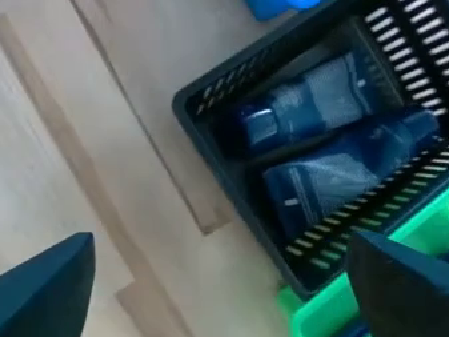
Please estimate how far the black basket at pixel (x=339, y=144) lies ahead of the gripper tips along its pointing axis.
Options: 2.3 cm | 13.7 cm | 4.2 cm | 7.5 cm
13.7 cm
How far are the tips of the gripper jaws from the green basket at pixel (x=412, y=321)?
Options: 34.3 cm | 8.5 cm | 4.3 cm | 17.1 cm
4.3 cm
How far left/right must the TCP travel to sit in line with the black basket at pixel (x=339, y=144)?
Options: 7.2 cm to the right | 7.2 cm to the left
7.2 cm to the right
